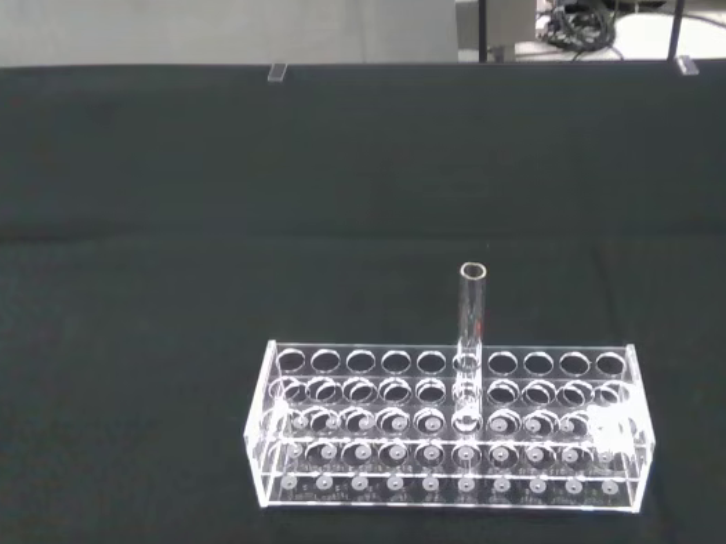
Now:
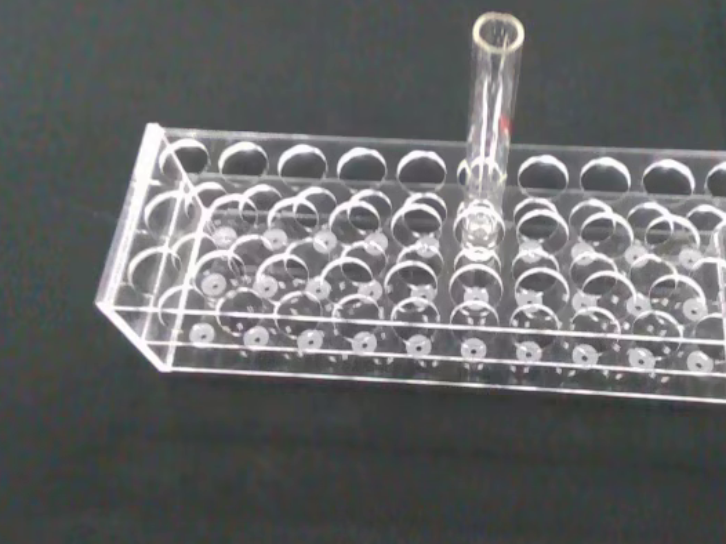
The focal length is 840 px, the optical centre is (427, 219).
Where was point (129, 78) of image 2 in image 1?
[233, 329]
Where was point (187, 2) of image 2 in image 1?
[269, 283]
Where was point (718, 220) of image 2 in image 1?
[606, 386]
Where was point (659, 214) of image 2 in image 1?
[571, 384]
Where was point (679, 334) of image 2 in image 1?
[593, 460]
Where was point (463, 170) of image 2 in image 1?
[455, 360]
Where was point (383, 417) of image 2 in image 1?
[410, 526]
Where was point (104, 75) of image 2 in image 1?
[217, 328]
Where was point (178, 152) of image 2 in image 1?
[286, 356]
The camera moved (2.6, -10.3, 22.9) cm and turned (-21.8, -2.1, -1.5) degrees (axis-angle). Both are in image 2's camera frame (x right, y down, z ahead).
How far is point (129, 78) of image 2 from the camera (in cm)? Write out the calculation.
In image 1: (233, 329)
Lens distortion: small
With the camera's turn undone = (233, 329) rotated by (21.8, 2.1, 1.5) degrees = (263, 0)
Disparity in x = 263 - 129 = 134 px
Pixels from centre = 263 - 427 = -164 px
Depth = (focal length × move right - pixels from centre × move ahead) / disparity = (840 × 2.6 - (-164) × 22.9) / 134 = (2184 - (-3755.6)) / 134 = 5939.6 / 134 = 44.3 cm
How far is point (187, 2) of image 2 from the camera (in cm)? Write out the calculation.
In image 1: (269, 283)
Lens distortion: small
With the camera's turn undone = (269, 283) rotated by (21.8, 2.1, 1.5) degrees = (297, -48)
Disparity in x = 297 - 187 = 110 px
Pixels from centre = 297 - 427 = -130 px
Depth = (focal length × move right - pixels from centre × move ahead) / disparity = (840 × 2.6 - (-130) × 22.9) / 110 = (2184 - (-2977)) / 110 = 5161 / 110 = 46.9 cm
